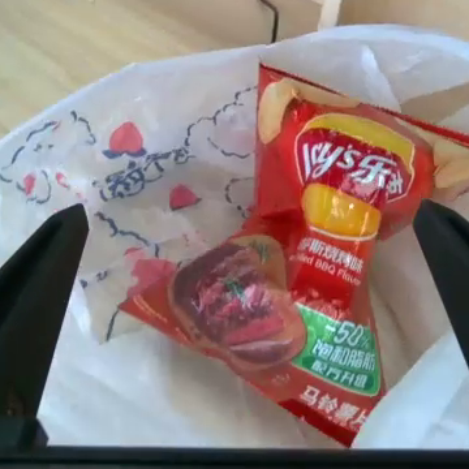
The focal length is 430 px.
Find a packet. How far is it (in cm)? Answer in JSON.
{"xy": [263, 304], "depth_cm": 20.6}
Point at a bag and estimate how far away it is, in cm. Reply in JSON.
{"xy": [136, 150], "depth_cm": 28.7}
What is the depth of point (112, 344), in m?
0.276
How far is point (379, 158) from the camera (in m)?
0.214
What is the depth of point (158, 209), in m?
0.331
